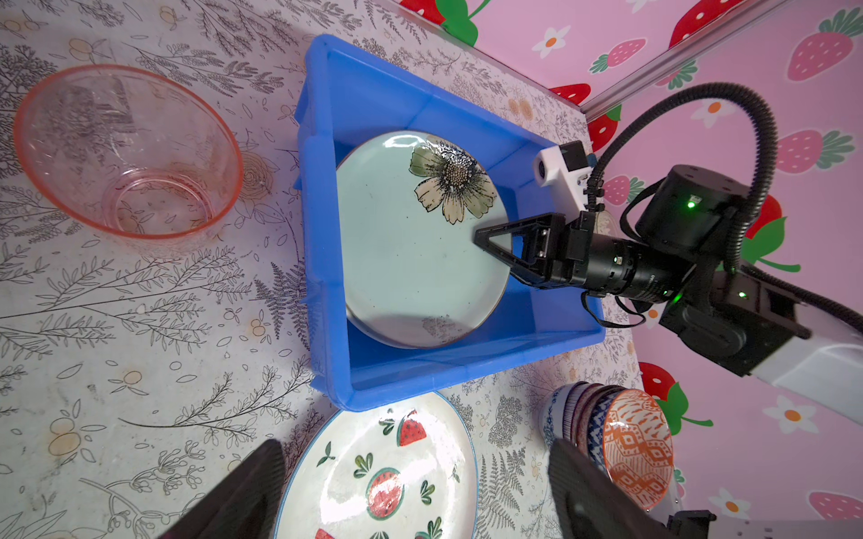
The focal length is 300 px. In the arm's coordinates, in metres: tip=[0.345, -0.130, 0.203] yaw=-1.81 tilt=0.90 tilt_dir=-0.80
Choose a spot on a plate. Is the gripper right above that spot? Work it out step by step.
Plate: at (384, 474)
Spot straight below the gripper: (283, 403)
Offset right in the image ~ 0.096 m
Offset up in the image ~ -0.064 m
Image right, in the arm's axes = (cos(yaw), sin(yaw)) = (cos(-1.81), sin(-1.81)) = (-0.237, -0.972)
Image up, in the arm's axes = (-sin(yaw), cos(yaw)) = (0.972, -0.237)
Move = offset right * image right + offset up * image up = 0.096 * (-0.237, -0.972) + (-0.064) * (0.972, -0.237) = (-0.085, -0.078) m
Target = tip + move = (0.345, -0.130) + (-0.085, -0.078) = (0.260, -0.208) m
Length of the move = sqrt((-0.085)**2 + (-0.078)**2) = 0.115 m
Lined up (within 0.02 m)? 0.115 >= 0.02, so no
